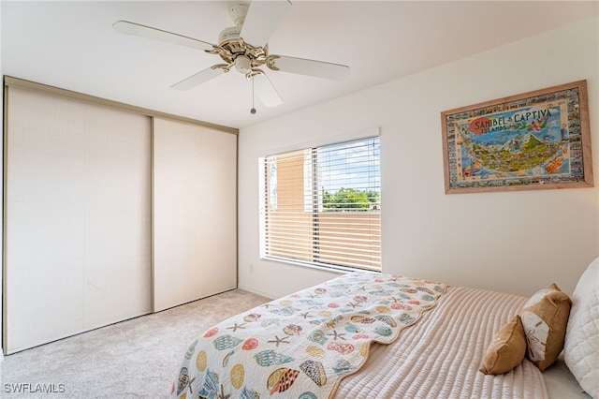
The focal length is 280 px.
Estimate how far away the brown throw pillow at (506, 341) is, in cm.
99.9
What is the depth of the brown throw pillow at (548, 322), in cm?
107.1
